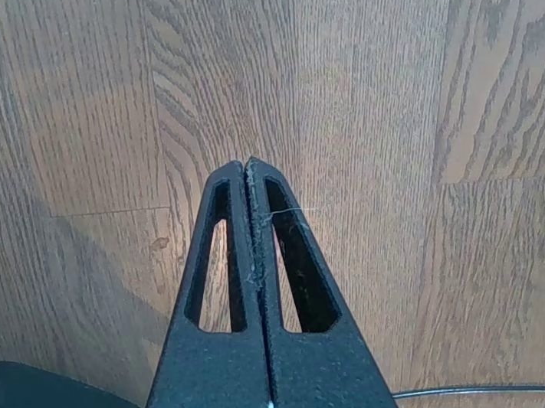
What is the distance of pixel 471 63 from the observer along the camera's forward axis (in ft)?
1.45

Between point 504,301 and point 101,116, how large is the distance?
449mm

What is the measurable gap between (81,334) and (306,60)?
1.202 ft

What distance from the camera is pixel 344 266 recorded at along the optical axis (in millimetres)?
511

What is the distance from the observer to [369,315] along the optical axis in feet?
1.77

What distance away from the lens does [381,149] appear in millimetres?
464

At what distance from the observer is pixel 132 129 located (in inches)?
16.96

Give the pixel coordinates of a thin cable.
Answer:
[517,388]

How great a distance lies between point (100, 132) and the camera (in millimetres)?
428

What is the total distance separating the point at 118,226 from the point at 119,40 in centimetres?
17.6

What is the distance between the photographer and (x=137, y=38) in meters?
0.40

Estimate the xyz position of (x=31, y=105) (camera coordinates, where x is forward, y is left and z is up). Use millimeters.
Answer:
(410, 214, 88)

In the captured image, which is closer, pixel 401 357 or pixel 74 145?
pixel 74 145

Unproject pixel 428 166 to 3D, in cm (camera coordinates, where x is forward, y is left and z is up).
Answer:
(47.7, -14.1, 3.5)

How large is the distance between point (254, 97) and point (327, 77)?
0.07 meters

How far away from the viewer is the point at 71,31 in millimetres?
391

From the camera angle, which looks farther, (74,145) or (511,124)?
(511,124)

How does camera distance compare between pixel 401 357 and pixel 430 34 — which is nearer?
pixel 430 34
